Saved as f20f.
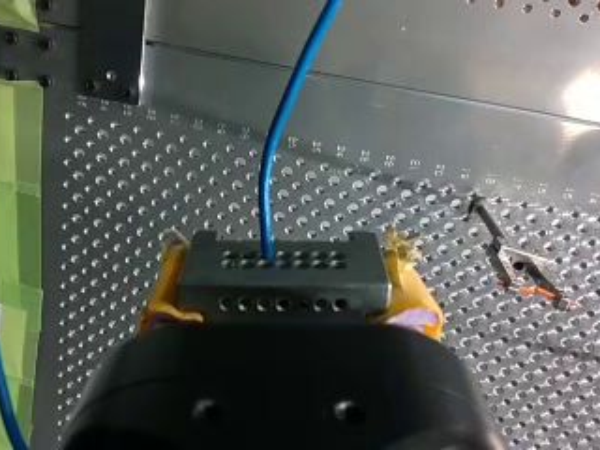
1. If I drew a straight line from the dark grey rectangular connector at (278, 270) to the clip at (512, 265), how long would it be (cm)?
Around 26.1 centimeters.
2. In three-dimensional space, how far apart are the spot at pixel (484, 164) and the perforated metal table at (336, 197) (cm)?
Around 11.9 centimeters.
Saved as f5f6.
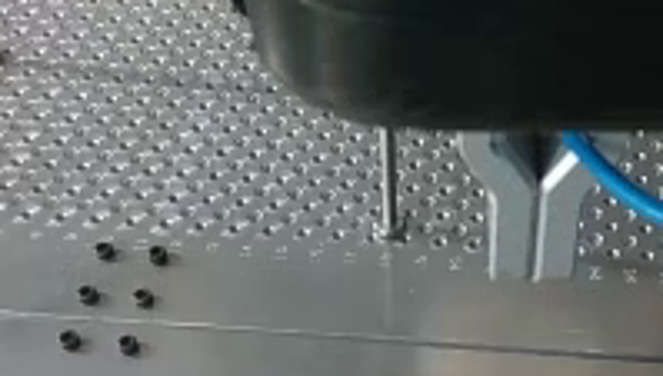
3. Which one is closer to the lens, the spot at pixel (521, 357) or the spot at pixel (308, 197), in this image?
The spot at pixel (521, 357).
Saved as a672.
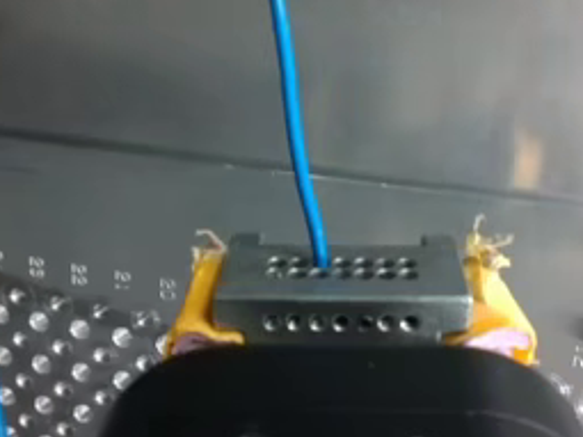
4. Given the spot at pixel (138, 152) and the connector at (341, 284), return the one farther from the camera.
The spot at pixel (138, 152).
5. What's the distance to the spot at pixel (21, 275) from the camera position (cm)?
Around 30.1 centimeters.
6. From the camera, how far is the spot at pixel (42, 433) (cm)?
Around 31.9 centimeters.
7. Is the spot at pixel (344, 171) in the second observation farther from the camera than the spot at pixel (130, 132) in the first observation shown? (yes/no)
Yes.
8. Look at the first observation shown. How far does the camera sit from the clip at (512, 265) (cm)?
Around 34.5 centimeters.
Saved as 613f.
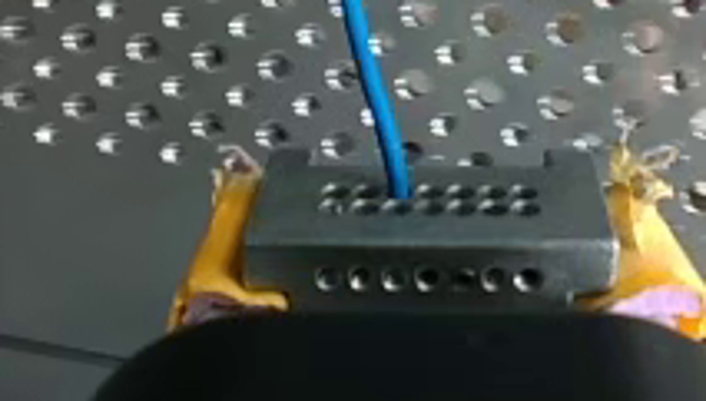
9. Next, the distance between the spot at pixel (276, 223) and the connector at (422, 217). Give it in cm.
Around 1.8 centimeters.
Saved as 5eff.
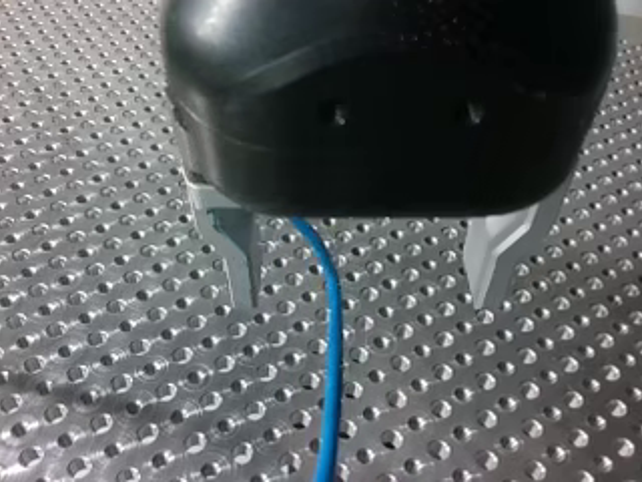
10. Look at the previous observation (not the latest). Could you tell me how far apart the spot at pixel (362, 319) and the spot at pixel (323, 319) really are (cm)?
Around 0.3 centimeters.
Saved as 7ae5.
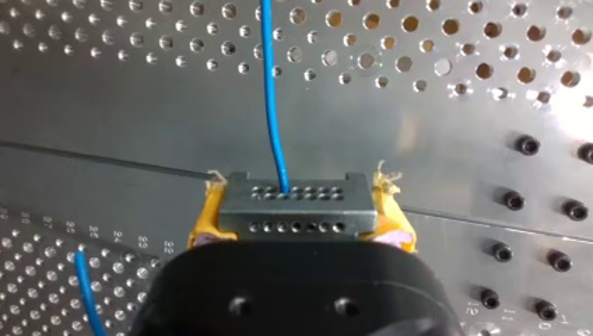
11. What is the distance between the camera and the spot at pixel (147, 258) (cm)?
Around 29.9 centimeters.
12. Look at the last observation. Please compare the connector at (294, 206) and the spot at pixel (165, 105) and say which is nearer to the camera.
The connector at (294, 206).
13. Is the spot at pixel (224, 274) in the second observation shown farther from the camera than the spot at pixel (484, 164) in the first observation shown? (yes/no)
Yes.
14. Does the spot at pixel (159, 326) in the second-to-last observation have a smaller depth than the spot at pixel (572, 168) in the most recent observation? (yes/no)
No.
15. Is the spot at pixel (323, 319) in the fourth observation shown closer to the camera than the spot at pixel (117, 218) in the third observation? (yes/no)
Yes.
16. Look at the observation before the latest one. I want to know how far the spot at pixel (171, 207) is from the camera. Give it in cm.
Around 35.7 centimeters.
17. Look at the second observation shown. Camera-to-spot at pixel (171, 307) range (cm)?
Around 56.5 centimeters.
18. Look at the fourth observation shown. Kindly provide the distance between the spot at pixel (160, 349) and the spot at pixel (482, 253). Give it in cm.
Around 4.3 centimeters.
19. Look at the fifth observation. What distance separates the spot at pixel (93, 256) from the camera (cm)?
Around 32.0 centimeters.
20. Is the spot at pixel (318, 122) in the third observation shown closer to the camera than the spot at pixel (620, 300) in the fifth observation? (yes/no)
Yes.
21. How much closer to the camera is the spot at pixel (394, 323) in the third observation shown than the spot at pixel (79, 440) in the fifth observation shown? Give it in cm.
13.0 centimeters.
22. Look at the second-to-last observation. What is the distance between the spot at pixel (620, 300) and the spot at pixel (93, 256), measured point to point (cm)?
Around 28.4 centimeters.
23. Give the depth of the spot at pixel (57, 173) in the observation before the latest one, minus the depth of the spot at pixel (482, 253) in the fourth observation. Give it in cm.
25.0 centimeters.
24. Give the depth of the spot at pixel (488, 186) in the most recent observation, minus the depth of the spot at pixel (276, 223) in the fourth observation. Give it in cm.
10.7 centimeters.
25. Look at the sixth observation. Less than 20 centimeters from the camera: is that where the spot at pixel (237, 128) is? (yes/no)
No.
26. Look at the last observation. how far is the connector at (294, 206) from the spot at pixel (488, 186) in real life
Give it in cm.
Around 15.3 centimeters.
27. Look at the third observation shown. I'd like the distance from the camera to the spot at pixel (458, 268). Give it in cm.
Around 12.2 centimeters.
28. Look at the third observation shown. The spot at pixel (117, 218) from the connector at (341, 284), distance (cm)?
Around 17.8 centimeters.
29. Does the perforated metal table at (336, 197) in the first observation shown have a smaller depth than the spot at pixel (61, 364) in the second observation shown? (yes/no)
Yes.
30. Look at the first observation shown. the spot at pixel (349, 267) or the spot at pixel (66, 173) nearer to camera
The spot at pixel (349, 267).
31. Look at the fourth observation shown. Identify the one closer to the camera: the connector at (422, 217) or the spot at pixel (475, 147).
The connector at (422, 217).
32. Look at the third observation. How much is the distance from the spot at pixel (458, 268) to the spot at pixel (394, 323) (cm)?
Around 1.6 centimeters.
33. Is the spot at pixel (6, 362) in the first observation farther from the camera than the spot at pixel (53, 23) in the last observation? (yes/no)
Yes.
